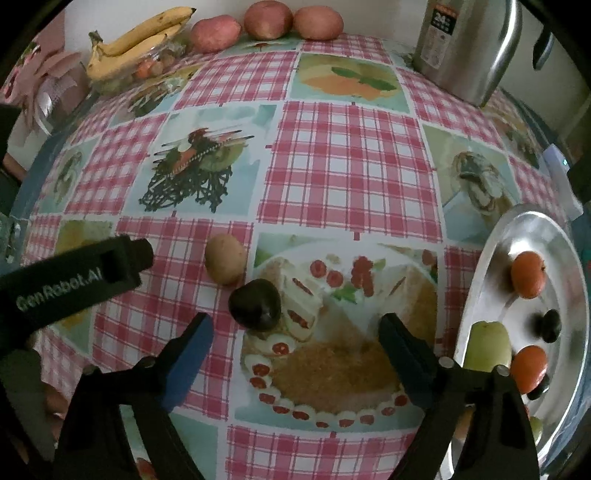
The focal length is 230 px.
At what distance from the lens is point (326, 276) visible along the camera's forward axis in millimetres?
124

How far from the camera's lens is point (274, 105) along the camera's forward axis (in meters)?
0.166

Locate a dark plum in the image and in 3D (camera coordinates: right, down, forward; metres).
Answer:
[255, 304], at (-0.018, 0.024, 0.104)

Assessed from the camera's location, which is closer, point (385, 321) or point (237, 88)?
point (385, 321)

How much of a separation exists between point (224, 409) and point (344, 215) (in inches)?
5.36

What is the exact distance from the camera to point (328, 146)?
149 millimetres

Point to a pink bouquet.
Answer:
(48,74)

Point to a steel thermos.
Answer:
(465, 48)

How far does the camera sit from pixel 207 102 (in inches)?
6.89

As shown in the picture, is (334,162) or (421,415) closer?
(421,415)

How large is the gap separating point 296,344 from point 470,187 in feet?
0.576

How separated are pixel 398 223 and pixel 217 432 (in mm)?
171

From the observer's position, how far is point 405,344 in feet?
0.270

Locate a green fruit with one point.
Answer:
(487, 345)

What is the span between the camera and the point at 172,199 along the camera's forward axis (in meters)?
0.144

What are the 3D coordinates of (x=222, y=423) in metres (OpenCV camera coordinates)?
(-0.043, 0.100, 0.101)

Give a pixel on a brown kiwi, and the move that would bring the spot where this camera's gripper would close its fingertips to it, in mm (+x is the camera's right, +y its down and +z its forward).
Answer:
[225,264], offset (-36, -31, -20)

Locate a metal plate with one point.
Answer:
[491,254]

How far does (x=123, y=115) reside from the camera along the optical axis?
0.190 m

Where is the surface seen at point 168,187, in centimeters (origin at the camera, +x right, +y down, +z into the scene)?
(-9.6, -5.1, 14.8)

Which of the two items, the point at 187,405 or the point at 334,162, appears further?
the point at 334,162

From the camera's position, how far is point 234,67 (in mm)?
194

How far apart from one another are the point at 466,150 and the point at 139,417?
272 mm
